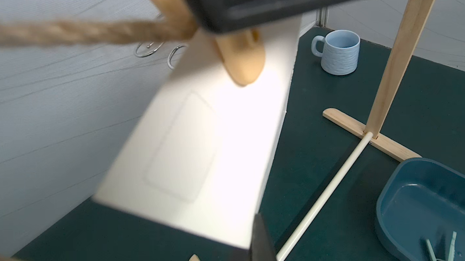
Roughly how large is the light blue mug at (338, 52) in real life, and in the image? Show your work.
Real size ≈ 13.7 cm
Edges: (312, 52), (358, 52)
Apparent size = 358 - 312 = 46 px
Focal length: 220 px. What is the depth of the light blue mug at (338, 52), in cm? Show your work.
Depth = focal length * real size / apparent size = 220 * 13.7 / 46 = 65.5 cm
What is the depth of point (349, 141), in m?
0.49
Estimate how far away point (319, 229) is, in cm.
38.7
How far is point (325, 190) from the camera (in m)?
0.41
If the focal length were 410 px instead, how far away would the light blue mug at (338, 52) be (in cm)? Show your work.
Depth = focal length * real size / apparent size = 410 * 13.7 / 46 = 122.1 cm
